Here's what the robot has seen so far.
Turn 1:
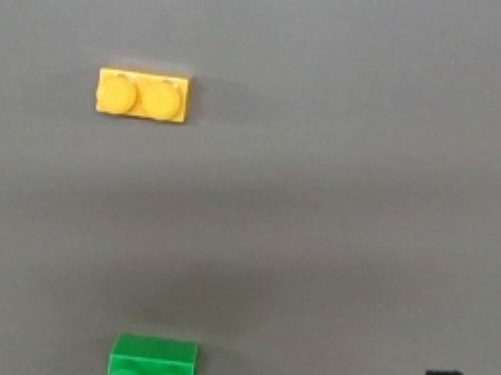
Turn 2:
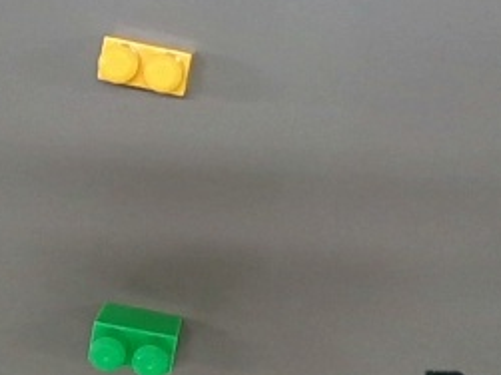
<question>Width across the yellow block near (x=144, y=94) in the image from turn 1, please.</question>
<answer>about 3.4 cm</answer>
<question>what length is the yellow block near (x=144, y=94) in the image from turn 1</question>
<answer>about 6.5 cm</answer>
